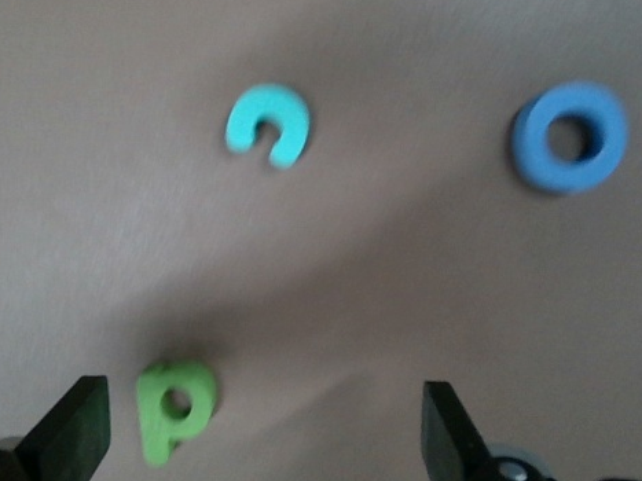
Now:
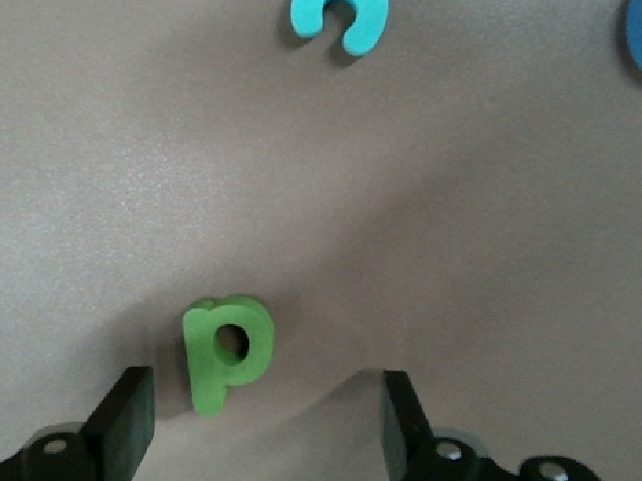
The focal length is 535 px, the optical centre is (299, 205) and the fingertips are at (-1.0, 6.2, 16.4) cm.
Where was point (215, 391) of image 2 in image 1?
[161, 444]
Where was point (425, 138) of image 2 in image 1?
[345, 228]
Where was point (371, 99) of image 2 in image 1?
[298, 197]
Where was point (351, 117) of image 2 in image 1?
[280, 212]
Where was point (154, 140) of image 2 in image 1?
[116, 229]
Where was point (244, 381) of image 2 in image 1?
[186, 436]
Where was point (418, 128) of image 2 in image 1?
[340, 219]
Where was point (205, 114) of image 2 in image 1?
[159, 208]
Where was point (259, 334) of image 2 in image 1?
[201, 396]
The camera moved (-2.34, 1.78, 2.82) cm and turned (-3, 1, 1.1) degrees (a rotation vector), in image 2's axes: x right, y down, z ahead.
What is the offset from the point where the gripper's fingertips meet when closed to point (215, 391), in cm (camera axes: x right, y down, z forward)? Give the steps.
In image 1: (161, 444)
Lens distortion: small
With the camera's turn undone = (161, 444) rotated by (3, -1, -1.1) degrees = (158, 415)
Parallax in x = 158 - 215 = -57 px
Pixels from centre = 158 - 299 = -141 px
Depth = (focal length · move right - pixels from centre · move ahead) / parallax = (535 · (-2.34) - (-141) · 2.82) / (-57) = (-1251.9 - (-397.62)) / (-57) = -854.28 / (-57) = 15.0 cm
Right of the camera = (x - centre x) · depth / focal length = (215 - 299) · 15.0 / 535 = -2.4 cm
Down from the camera = (y - centre y) · depth / focal length = (391 - 205) · 15.0 / 535 = 5.2 cm
Offset = (right, down, depth) - fingertips = (-2.4, 5.2, 15.0) - (-1.0, 6.2, 16.4) = (-1.4, -1.0, -1.4) cm
Between the fingers? maybe
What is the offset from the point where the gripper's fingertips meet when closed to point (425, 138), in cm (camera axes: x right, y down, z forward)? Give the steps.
In image 1: (345, 228)
Lens distortion: small
With the camera's turn undone = (345, 228) rotated by (3, -1, -1.1) degrees = (336, 199)
Parallax in x = 336 - 425 = -89 px
Pixels from centre = 336 - 299 = 37 px
Depth = (focal length · move right - pixels from centre · move ahead) / parallax = (535 · (-2.34) - 37 · 2.82) / (-89) = (-1251.9 - 104.34) / (-89) = -1356.24 / (-89) = 15.2 cm
Right of the camera = (x - centre x) · depth / focal length = (425 - 299) · 15.2 / 535 = 3.6 cm
Down from the camera = (y - centre y) · depth / focal length = (138 - 205) · 15.2 / 535 = -1.9 cm
Offset = (right, down, depth) - fingertips = (3.6, -1.9, 15.2) - (-1.0, 6.2, 16.4) = (4.6, -8.1, -1.2) cm
Between the fingers? no
